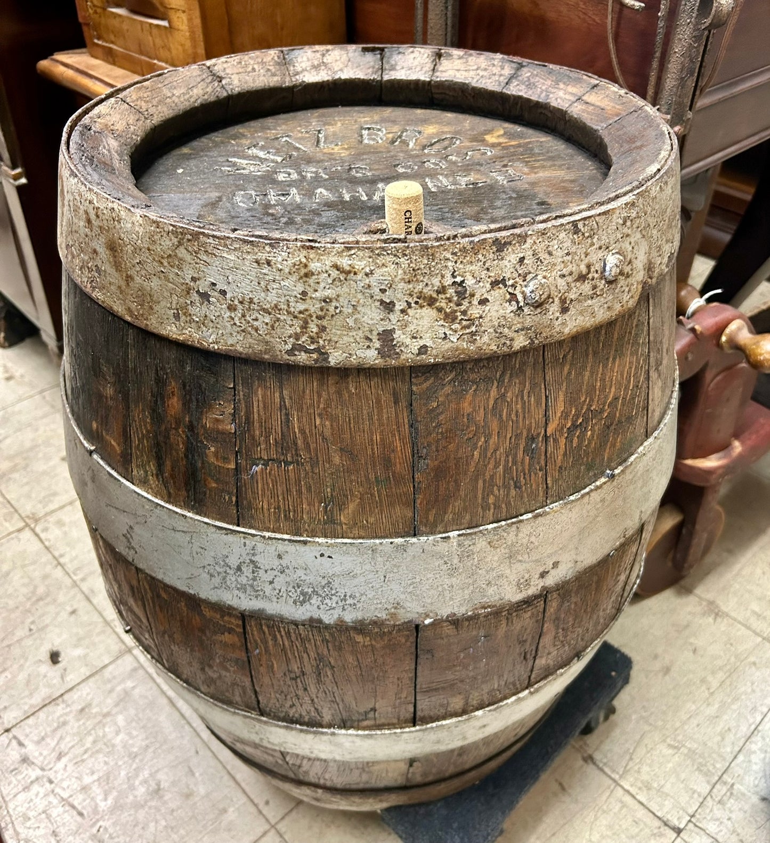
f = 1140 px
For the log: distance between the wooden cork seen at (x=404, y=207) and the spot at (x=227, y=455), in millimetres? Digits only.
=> 203
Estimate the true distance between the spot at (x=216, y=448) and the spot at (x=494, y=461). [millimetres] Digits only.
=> 188
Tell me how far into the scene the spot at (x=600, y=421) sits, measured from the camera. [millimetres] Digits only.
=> 792
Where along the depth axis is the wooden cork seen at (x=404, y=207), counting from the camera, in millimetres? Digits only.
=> 753
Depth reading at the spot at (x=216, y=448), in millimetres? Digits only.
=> 769
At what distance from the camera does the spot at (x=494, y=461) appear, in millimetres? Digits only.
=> 763
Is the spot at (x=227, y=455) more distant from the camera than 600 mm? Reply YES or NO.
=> YES
